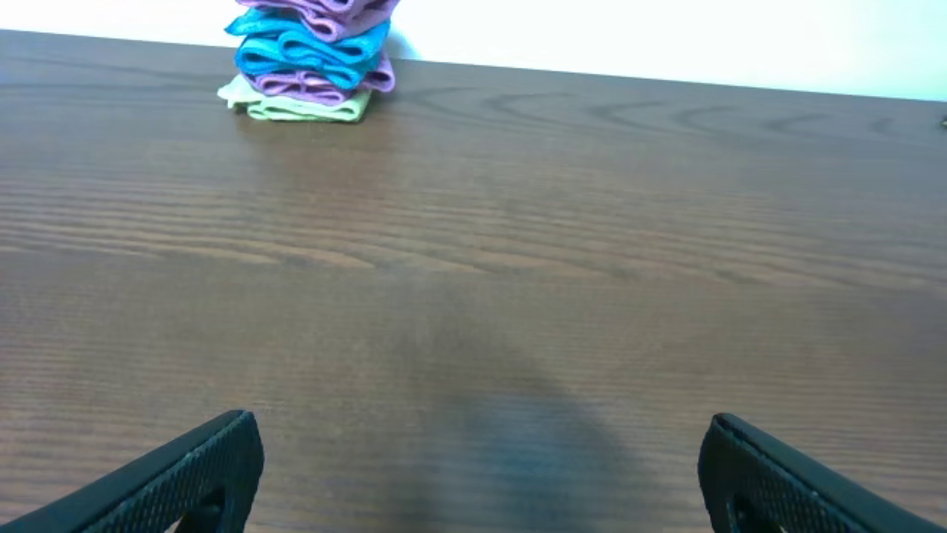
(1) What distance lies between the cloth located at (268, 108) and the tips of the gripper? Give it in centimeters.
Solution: Approximately 42.9 centimetres.
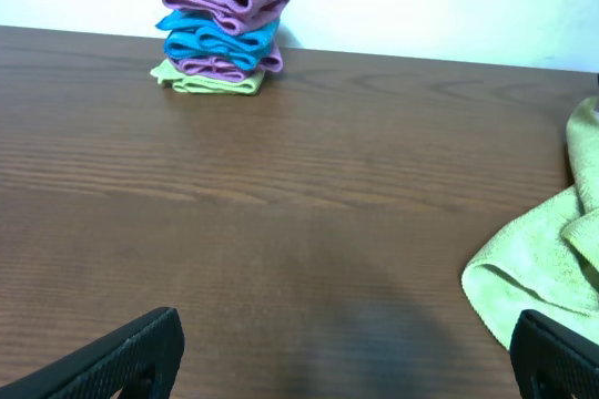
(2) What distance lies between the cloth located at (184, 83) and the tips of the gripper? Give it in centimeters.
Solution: Approximately 42.8 centimetres.
